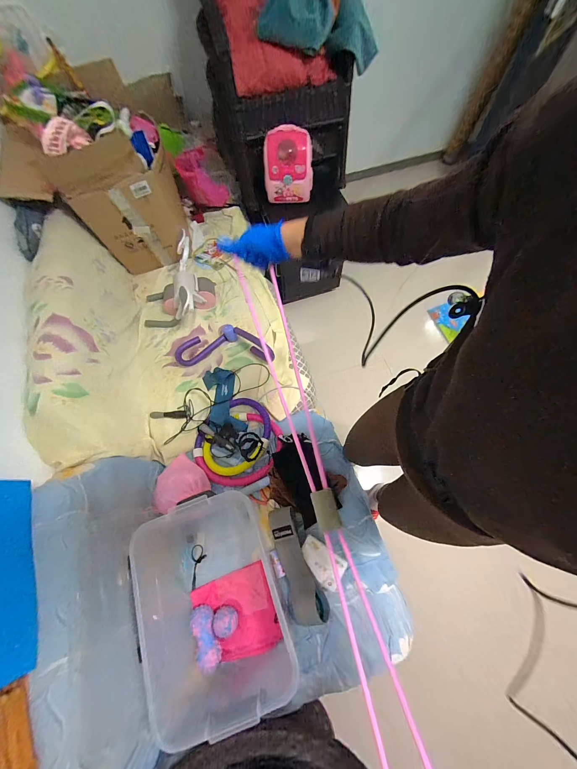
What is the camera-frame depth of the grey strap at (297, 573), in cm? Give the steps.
Opposite edges: (270, 511), (314, 625)
Physical size across the view ≈ 38.0 cm
Apparent size = √((314 - 270)² + (625 - 511)²) = 122 px
Focal length ≈ 270 px
Distance from the camera = focal length × physical size / apparent size = 270 × 38.0 / 122 = 84.1 cm
